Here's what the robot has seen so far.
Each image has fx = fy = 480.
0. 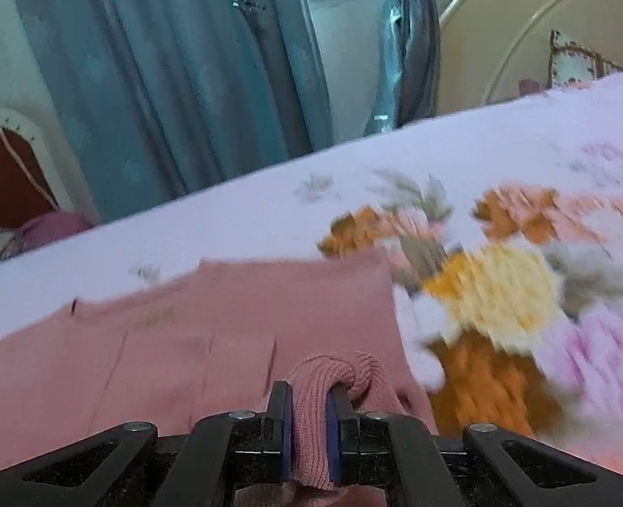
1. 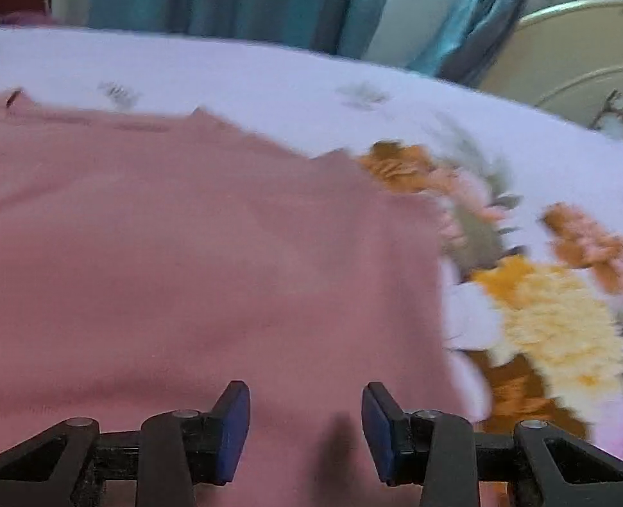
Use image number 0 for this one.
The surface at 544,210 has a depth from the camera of 44.8 centimeters.
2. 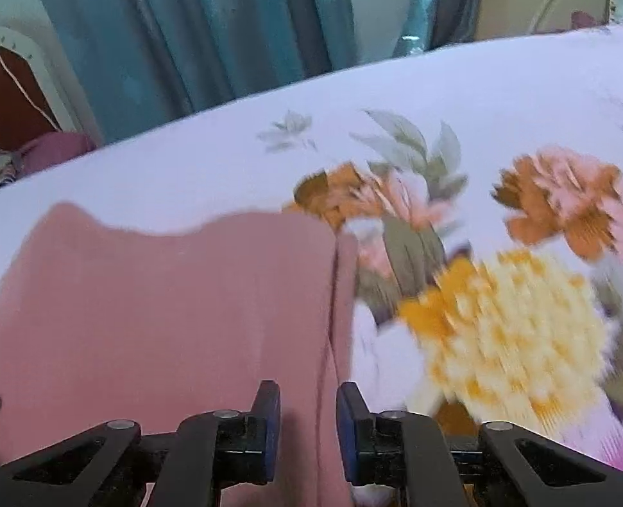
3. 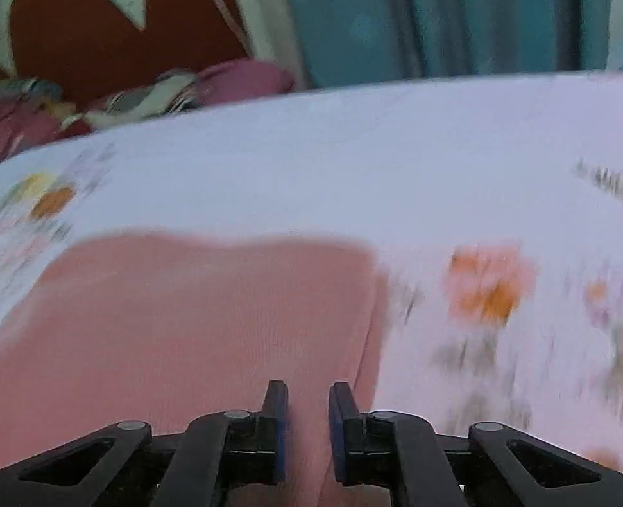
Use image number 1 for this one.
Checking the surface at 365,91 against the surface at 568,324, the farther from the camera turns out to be the surface at 365,91.
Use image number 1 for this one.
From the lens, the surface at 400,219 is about 30.1 centimeters away.
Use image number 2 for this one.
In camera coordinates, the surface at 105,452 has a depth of 7.6 centimeters.
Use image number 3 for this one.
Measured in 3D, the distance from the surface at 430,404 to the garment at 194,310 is 12.0 centimeters.
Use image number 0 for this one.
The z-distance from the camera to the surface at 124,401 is 35.9 centimeters.
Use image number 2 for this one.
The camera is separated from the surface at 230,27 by 118.5 centimeters.
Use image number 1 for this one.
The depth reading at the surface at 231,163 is 30.7 centimeters.
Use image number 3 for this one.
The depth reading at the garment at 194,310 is 22.9 centimeters.
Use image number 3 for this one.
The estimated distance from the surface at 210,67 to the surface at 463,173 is 123.1 centimeters.
